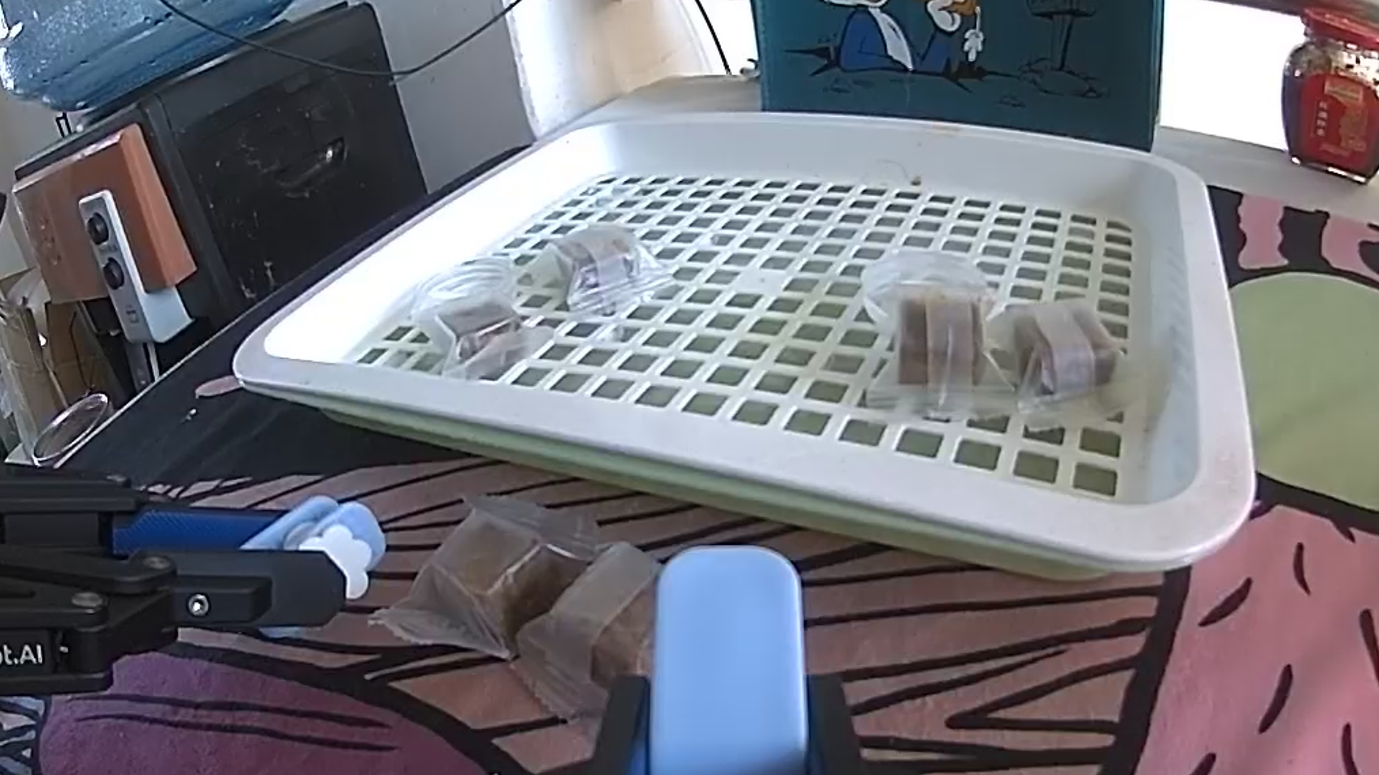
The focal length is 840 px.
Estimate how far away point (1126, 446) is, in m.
0.205
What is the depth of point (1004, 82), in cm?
44.0
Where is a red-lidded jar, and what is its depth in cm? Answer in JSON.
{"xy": [1337, 89], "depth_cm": 36.1}
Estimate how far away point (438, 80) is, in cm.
56.4
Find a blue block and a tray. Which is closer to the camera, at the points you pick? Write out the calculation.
Blue block: at (725, 733), depth ≈ 10.4 cm
Tray: at (975, 494), depth ≈ 16.1 cm
Comparison: 10.4 < 16.1
Closer: blue block
